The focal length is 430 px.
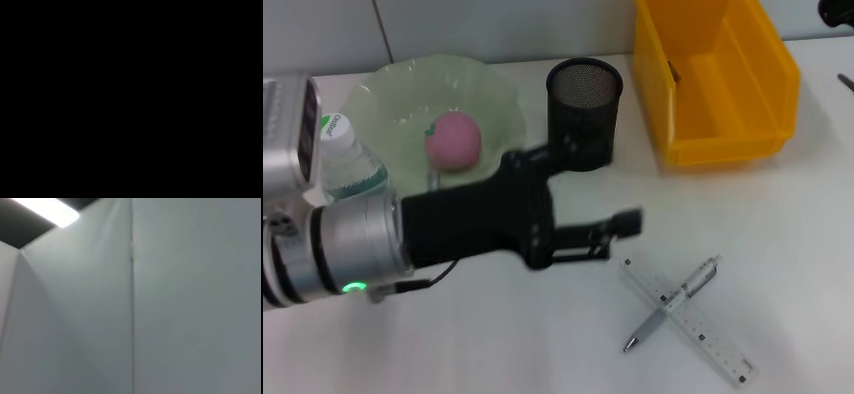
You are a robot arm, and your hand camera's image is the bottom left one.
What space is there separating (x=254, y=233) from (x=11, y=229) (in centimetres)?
344.8

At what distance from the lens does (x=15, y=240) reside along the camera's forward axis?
397.1 cm

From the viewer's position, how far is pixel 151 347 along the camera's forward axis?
2.348ft

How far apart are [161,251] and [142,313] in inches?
4.96

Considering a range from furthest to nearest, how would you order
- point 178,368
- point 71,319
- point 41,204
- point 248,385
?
point 41,204
point 71,319
point 178,368
point 248,385

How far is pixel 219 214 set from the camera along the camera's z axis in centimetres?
72.7

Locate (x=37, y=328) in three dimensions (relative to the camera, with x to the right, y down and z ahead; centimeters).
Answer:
(-21.3, 7.3, 99.2)

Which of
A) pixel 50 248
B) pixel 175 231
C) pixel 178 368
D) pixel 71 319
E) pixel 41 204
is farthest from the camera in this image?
pixel 41 204

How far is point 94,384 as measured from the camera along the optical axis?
30.62 inches

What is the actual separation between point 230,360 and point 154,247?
12.00 inches

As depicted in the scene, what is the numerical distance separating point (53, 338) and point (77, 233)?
0.28 m

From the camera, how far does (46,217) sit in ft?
11.38

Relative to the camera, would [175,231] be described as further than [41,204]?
No

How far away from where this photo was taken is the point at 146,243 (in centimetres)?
84.6

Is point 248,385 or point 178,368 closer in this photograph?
point 248,385

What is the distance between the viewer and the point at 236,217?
69.5 centimetres

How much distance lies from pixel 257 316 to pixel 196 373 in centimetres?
12.2

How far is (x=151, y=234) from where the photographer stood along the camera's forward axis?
2.777 ft

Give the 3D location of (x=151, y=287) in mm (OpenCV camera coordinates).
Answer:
(39, -16, 780)

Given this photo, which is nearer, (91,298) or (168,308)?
(168,308)

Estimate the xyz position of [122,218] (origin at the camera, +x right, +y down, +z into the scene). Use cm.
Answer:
(-1.8, -17.3, 94.6)

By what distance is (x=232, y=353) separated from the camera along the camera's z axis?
0.59 metres

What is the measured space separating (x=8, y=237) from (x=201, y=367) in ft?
11.81
